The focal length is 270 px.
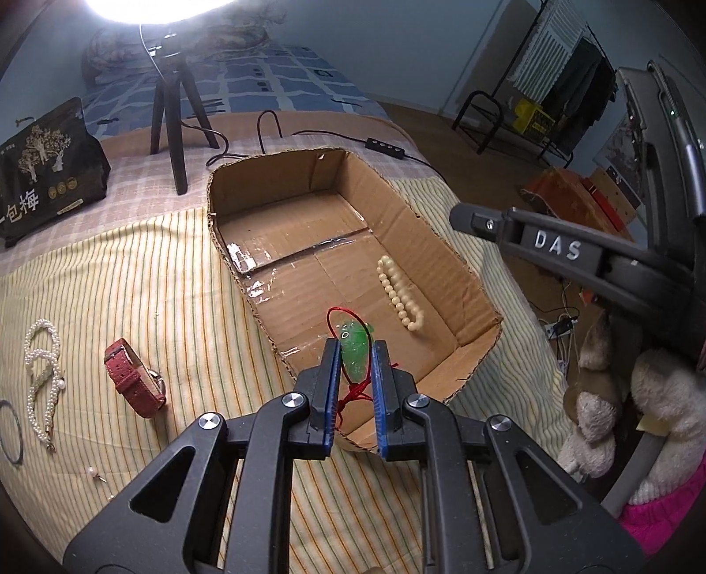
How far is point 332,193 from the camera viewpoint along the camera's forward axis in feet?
1.07

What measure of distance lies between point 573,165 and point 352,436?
3351 millimetres

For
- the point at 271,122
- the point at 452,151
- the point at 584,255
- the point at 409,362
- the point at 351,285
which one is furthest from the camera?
the point at 452,151

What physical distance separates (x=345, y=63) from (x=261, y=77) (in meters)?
1.02

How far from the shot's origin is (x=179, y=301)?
0.679 feet

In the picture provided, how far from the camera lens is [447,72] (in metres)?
1.46

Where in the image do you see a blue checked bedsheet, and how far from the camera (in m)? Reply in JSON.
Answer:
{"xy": [273, 79], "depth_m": 0.606}

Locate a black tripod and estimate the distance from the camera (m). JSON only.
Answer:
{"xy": [169, 127], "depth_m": 0.231}

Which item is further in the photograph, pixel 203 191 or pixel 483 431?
pixel 203 191

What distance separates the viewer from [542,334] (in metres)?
0.32

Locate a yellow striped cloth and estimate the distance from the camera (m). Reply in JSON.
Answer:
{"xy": [132, 283], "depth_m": 0.196}

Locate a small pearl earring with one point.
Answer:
(93,473)

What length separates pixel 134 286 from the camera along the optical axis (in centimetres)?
19.6

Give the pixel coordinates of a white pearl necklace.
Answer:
(41, 375)

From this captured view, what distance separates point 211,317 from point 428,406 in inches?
7.71

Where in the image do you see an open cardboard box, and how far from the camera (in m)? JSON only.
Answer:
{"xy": [442, 247], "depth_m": 0.249}

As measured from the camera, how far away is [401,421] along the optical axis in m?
0.07

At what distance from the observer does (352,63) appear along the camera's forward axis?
129.8 centimetres

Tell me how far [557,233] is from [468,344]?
199mm

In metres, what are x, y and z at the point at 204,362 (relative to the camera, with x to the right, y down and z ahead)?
(-0.119, 0.066, 0.186)

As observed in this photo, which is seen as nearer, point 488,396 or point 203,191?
point 488,396

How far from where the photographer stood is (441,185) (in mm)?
414

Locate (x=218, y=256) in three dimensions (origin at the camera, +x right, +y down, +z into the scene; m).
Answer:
(-0.131, -0.022, 0.241)
